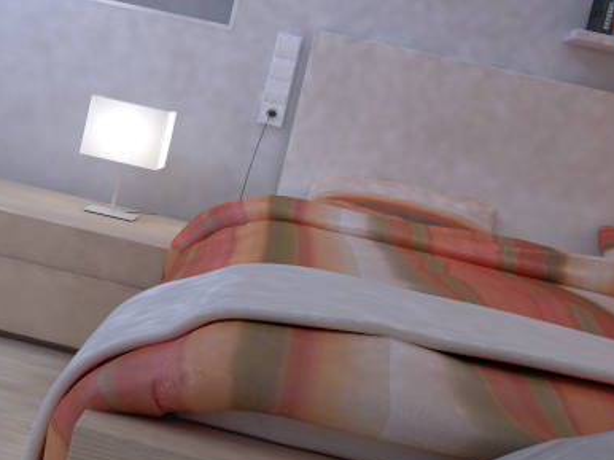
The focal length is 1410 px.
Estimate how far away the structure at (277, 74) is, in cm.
443.6
